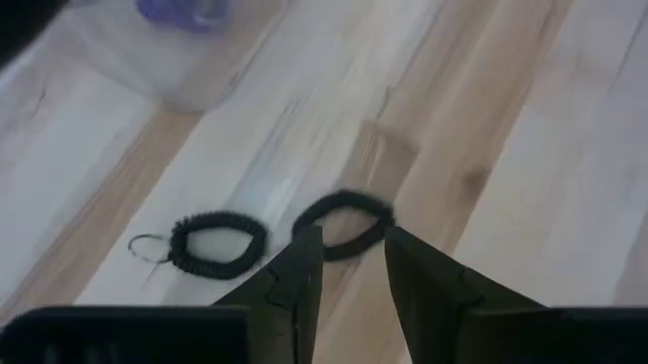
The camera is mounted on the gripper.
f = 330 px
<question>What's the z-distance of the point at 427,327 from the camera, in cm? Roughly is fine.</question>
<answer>7</answer>
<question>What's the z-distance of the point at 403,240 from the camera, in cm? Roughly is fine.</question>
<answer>9</answer>
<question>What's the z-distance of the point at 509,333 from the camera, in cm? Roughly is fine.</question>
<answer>5</answer>
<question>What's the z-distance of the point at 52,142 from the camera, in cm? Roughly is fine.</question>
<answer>22</answer>
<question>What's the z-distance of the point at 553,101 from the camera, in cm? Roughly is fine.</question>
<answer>21</answer>
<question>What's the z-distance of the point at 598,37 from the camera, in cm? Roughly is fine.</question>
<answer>22</answer>
